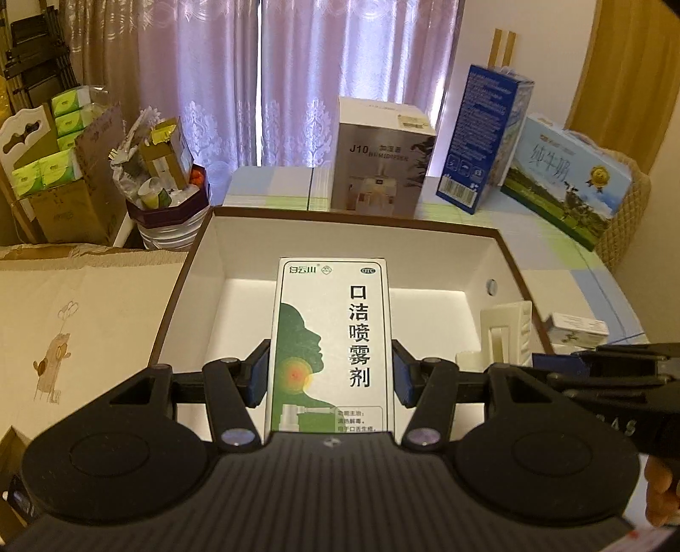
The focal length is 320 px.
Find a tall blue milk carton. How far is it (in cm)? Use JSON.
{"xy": [483, 140], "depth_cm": 47.9}
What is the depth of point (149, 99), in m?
1.167
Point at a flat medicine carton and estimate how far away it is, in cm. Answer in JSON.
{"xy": [332, 344], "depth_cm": 13.2}
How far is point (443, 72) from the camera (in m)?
1.161
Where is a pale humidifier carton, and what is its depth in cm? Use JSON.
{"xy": [381, 157], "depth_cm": 40.5}
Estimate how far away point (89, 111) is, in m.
0.777
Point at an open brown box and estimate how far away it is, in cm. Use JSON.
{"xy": [194, 272], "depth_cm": 28.3}
